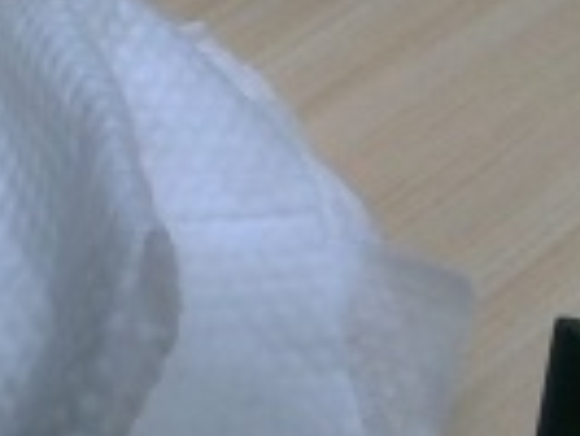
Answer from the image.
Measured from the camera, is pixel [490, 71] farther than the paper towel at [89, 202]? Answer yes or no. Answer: Yes
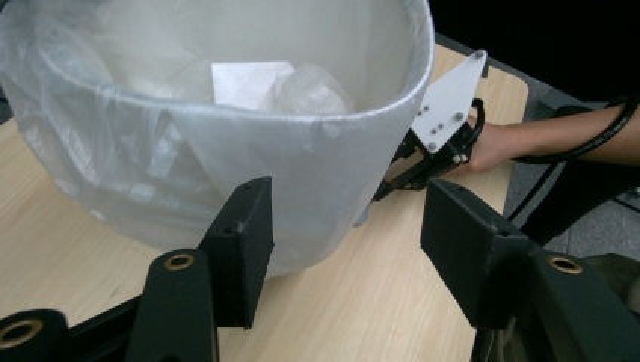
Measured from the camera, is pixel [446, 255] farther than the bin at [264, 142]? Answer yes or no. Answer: No
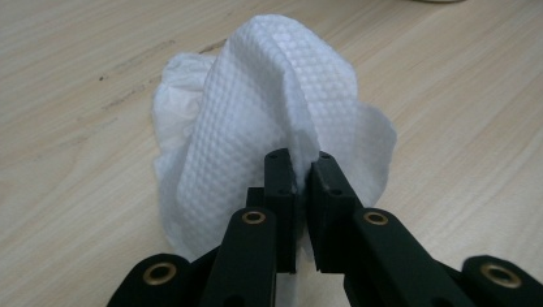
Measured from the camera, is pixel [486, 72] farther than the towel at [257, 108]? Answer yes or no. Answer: Yes
